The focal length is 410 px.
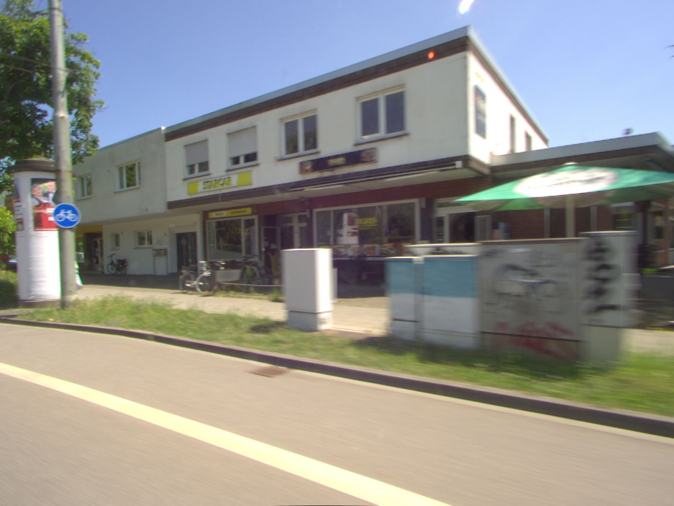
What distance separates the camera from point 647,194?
10136 mm

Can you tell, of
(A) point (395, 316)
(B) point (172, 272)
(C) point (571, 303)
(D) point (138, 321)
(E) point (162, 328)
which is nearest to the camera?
(C) point (571, 303)

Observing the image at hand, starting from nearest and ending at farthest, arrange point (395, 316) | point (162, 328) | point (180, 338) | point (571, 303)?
point (571, 303), point (395, 316), point (180, 338), point (162, 328)

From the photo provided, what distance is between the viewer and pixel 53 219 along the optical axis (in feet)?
38.3

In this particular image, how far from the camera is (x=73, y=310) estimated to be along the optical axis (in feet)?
32.4

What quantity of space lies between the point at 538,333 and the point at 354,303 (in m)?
5.64

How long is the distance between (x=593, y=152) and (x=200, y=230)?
16703 mm

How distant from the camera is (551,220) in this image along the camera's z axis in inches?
515

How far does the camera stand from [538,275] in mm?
4959

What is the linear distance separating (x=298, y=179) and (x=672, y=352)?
11820 mm

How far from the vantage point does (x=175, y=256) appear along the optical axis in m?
22.5

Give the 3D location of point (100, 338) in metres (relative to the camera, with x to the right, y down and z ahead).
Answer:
(-4.58, 1.59, 7.81)

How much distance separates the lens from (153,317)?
8.87m

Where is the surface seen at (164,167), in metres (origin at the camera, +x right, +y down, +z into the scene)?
(-8.11, -3.83, 19.11)

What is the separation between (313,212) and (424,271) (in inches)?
447

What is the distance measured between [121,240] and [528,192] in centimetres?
2391

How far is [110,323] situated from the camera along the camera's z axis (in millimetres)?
8880

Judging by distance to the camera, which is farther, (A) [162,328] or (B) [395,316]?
(A) [162,328]

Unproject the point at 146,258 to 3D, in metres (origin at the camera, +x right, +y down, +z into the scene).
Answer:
(-11.10, 0.29, 23.63)

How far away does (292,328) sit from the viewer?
7291mm

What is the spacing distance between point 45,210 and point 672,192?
612 inches

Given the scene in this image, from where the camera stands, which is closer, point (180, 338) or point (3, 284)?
point (180, 338)
